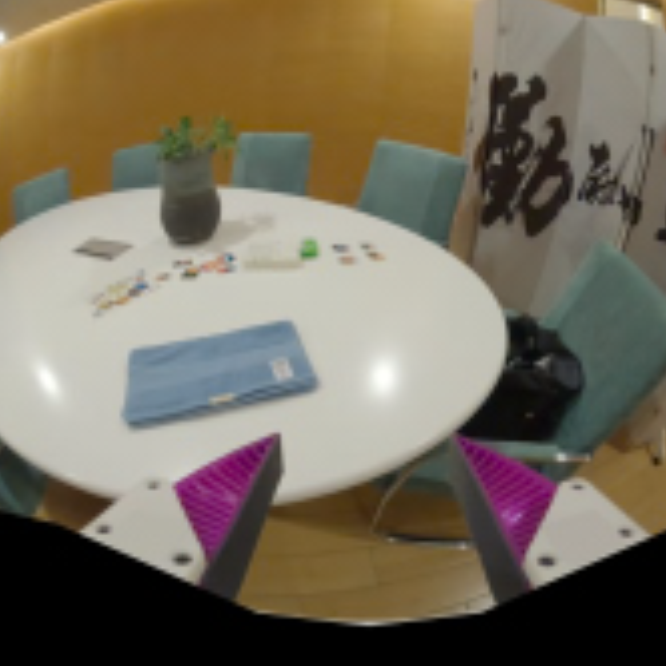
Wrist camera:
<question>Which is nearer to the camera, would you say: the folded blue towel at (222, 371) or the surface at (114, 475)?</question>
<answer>the surface at (114, 475)</answer>
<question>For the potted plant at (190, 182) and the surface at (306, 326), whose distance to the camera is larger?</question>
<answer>the potted plant at (190, 182)</answer>
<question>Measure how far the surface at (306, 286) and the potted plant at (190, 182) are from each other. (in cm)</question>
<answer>about 48.6 centimeters</answer>
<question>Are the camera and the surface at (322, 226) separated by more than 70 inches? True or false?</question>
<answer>false</answer>
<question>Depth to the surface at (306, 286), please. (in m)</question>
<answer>about 0.835 meters</answer>
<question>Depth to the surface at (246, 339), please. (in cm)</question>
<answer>about 65.1 centimeters</answer>
